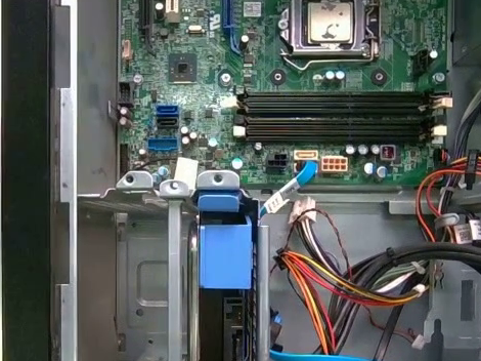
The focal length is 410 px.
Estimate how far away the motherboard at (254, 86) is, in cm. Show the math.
True size ≈ 24.6 cm
Opposite edges: (119, 86), (446, 86)
Size in pixels = 446 - 119 = 327 px
Depth = focal length * true size / size in pixels = 410 * 24.6 / 327 = 30.8 cm
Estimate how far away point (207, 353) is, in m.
0.173
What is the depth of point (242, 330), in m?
0.172
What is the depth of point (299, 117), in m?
0.302
